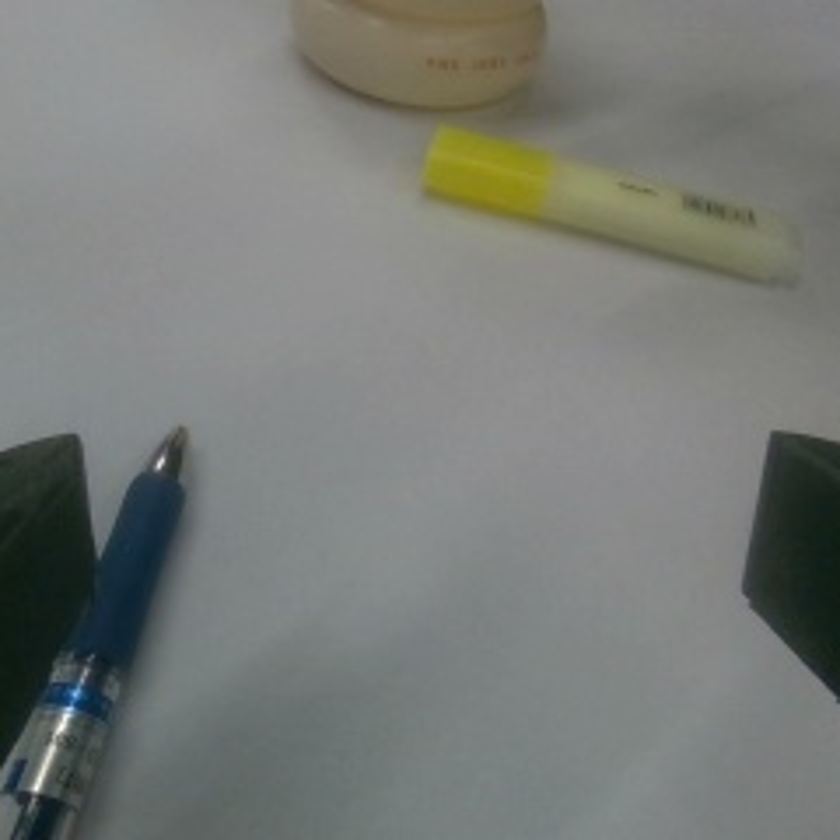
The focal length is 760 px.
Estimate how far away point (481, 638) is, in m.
0.148
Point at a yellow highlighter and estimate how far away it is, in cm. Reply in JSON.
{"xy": [491, 173], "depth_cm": 24.1}
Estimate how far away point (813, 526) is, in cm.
7.9
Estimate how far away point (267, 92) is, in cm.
28.8
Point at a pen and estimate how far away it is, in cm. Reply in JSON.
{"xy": [54, 764], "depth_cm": 11.5}
